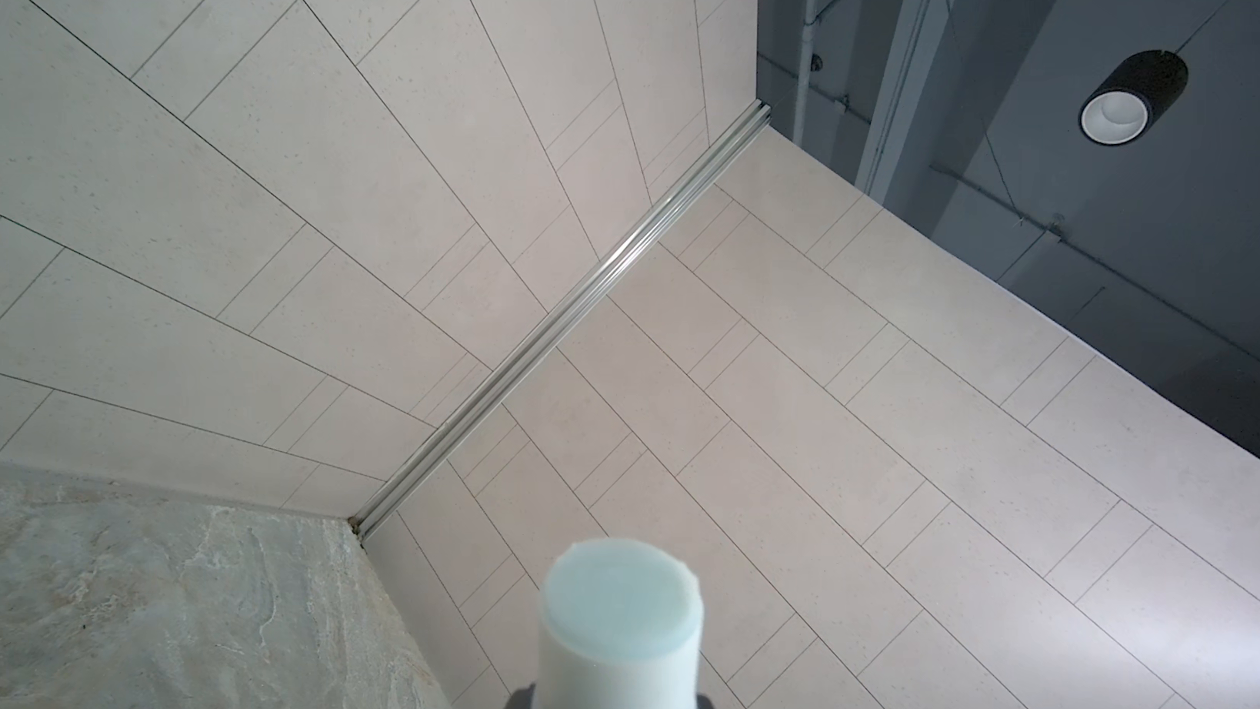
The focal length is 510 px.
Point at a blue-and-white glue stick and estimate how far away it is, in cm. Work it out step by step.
Pixel: (621, 596)
Edge pixels: (534, 692), (695, 700)
Span in the image = √((695 − 534)² + (700 − 692)²) = 161 px
Actual span ≈ 2.4 cm
Depth = focal length × actual span / span in the image = 510 × 2.4 / 161 = 7.6 cm
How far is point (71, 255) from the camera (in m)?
0.421
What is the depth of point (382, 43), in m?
0.471
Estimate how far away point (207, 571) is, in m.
0.553
